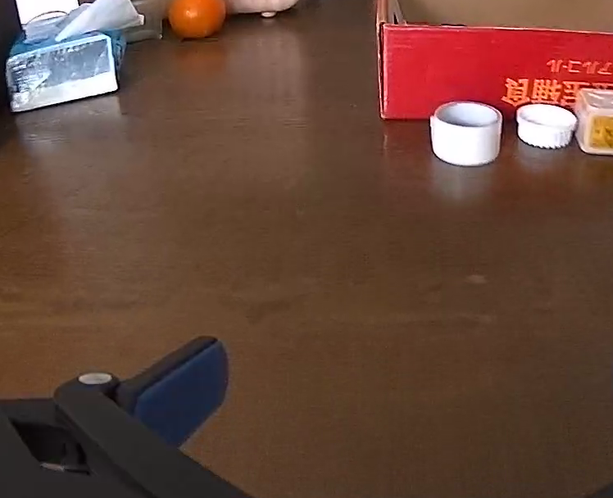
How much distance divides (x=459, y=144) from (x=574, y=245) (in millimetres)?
104

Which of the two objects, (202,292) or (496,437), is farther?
(202,292)

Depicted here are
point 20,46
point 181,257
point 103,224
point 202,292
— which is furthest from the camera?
point 20,46

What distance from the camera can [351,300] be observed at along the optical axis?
0.267m

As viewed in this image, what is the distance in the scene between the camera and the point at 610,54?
1.217 feet

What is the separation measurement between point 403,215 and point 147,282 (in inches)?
5.37

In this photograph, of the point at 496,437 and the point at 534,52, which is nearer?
the point at 496,437

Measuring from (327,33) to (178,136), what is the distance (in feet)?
0.909

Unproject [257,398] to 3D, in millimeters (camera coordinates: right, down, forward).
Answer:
(-19, 56, 225)

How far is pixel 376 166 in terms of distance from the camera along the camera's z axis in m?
0.369

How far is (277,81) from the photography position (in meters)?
0.509

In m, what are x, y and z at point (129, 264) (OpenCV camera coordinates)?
(-0.090, 0.009, 0.302)

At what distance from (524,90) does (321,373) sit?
27.0 cm

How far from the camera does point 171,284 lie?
0.286 meters

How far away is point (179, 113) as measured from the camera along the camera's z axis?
0.462m

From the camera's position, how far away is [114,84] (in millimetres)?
512

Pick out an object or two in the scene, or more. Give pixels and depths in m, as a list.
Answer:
- small yellow-labelled bottle [606,130]: 0.353 m
- white tape roll [465,133]: 0.352 m
- red cardboard box [560,70]: 0.384 m
- white lid [547,126]: 0.374 m

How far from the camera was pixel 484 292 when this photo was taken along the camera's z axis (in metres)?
0.262
